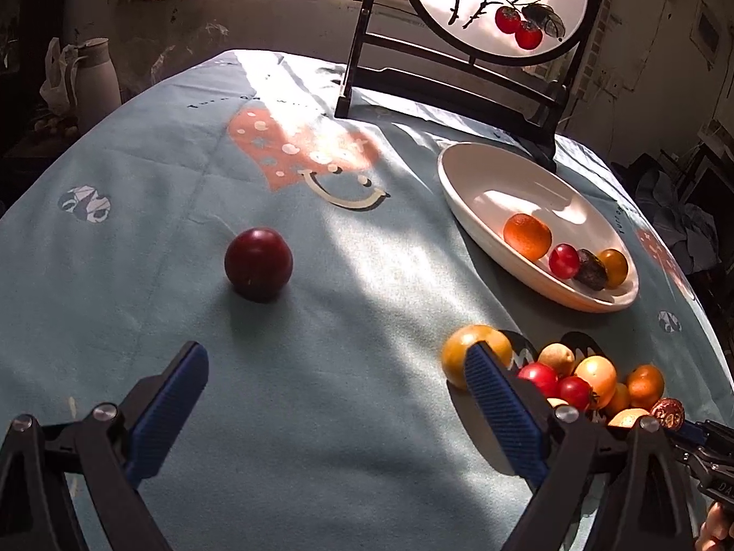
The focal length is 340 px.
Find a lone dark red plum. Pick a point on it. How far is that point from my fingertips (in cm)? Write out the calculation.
Where the fingertips would meet: at (335, 337), depth ≈ 13.1 cm
Lone dark red plum: at (258, 264), depth ≈ 17.9 cm
Ahead = object depth - fingertip depth = 17.9 - 13.1 = 4.8 cm
Right of the fingertips ≈ -4.2 cm
Down from the fingertips ≈ -2.7 cm
Total distance = √(ahead² + right² + down²) = √(4.8² + (-4.2)² + (-2.7)²) = 6.9 cm
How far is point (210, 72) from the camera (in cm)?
43.8
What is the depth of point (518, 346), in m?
0.204
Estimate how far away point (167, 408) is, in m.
0.079
